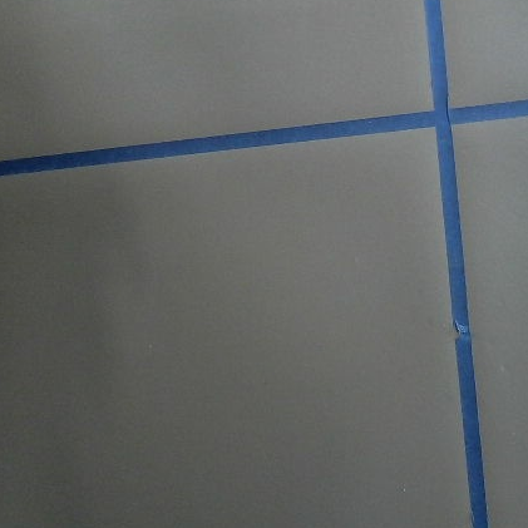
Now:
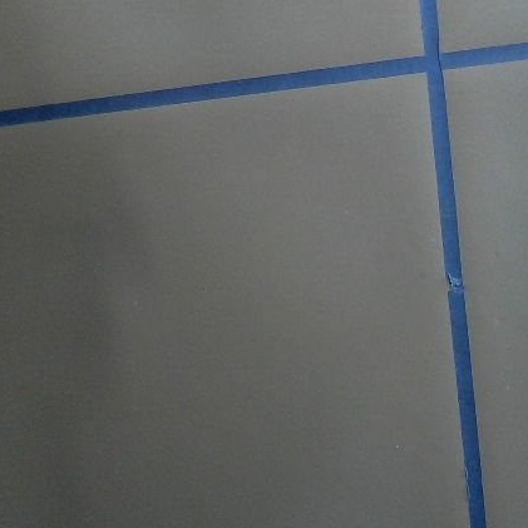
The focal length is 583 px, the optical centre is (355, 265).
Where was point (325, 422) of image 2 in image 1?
[334, 465]
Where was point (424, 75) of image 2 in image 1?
[433, 130]
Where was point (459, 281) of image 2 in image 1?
[466, 329]
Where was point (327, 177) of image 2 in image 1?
[339, 226]
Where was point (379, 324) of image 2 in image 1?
[388, 369]
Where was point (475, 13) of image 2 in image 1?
[483, 70]
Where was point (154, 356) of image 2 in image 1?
[168, 399]
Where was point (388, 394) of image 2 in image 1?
[396, 438]
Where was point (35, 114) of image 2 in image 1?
[55, 162]
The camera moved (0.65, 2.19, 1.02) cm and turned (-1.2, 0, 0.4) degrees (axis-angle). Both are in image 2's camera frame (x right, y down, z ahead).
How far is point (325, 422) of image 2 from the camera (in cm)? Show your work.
Same point in image 1: (334, 465)
Lens distortion: small
Without the rotation = (334, 465) rotated by (1.2, 0, -0.4) degrees = (335, 452)
Parallax in y = 452 - 422 = 30 px
Pixels from centre = 452 - 265 = 187 px
Depth = (focal length * move down - pixels from centre * move ahead) / parallax = (583 * 2.19 - 187 * 1.02) / 30 = (1276.77 - 190.74) / 30 = 1086.03 / 30 = 36.2 cm
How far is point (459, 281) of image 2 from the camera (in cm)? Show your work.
Same point in image 1: (466, 329)
Lens distortion: small
Without the rotation = (466, 329) rotated by (1.2, 0, -0.4) degrees = (466, 316)
Parallax in y = 316 - 281 = 35 px
Pixels from centre = 316 - 265 = 51 px
Depth = (focal length * move down - pixels from centre * move ahead) / parallax = (583 * 2.19 - 51 * 1.02) / 35 = (1276.77 - 52.02) / 35 = 1224.75 / 35 = 35.0 cm
